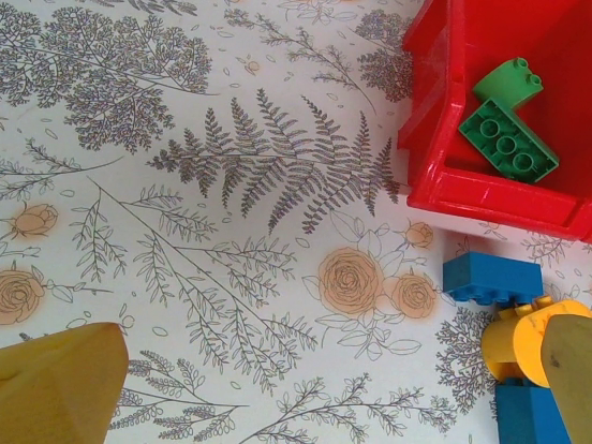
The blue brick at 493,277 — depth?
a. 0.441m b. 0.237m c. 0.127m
b
